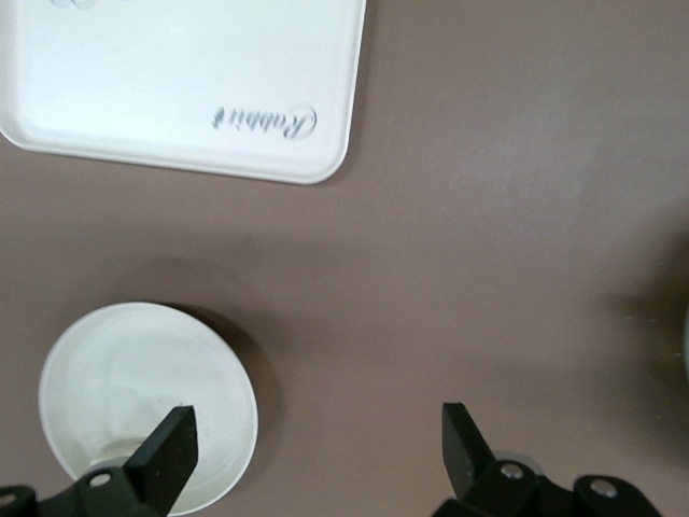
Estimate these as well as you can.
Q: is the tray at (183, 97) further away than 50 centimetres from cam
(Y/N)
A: N
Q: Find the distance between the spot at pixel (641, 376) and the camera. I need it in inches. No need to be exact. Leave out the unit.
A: 14
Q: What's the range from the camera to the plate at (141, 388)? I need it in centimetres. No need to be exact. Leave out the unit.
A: 38
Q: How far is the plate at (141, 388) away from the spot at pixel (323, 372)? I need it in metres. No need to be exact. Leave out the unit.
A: 0.17
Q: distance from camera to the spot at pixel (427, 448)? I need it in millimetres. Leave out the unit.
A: 369
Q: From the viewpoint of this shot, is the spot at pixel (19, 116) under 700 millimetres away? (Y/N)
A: Y
